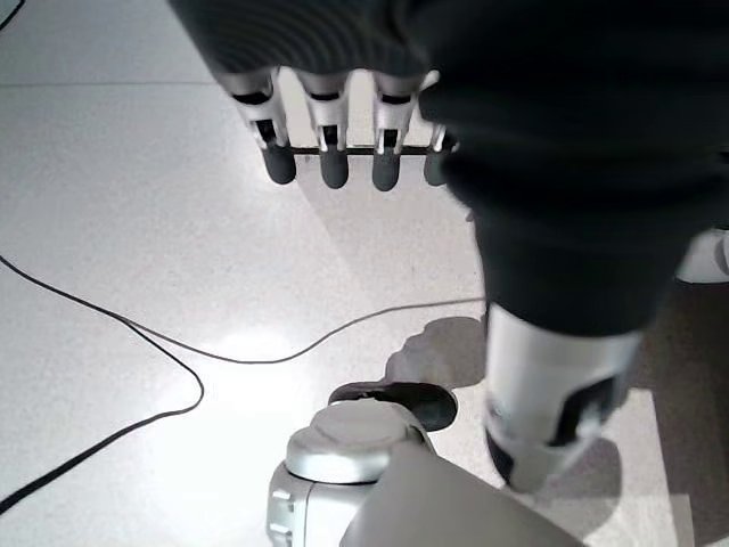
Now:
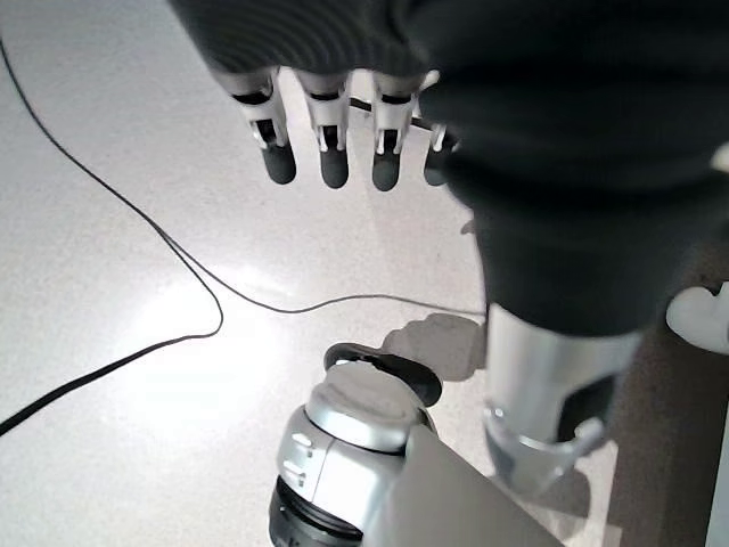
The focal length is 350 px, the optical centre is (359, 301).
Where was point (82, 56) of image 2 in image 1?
[25, 184]
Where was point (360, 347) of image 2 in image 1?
[360, 384]
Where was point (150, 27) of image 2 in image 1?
[83, 140]
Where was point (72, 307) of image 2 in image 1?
[66, 427]
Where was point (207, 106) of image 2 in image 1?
[153, 195]
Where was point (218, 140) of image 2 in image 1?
[170, 223]
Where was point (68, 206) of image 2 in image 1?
[42, 328]
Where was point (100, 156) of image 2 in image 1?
[62, 271]
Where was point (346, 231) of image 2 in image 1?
[316, 272]
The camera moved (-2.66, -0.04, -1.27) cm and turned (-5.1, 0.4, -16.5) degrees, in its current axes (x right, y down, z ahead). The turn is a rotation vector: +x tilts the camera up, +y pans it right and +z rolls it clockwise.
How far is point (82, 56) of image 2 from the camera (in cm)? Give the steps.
Match in image 1: (25, 184)
Lens distortion: too large to triangulate
Estimated depth ≈ 58.2 cm
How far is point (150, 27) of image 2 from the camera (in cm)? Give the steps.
Match in image 1: (83, 140)
Lens distortion: too large to triangulate
Estimated depth ≈ 57.5 cm
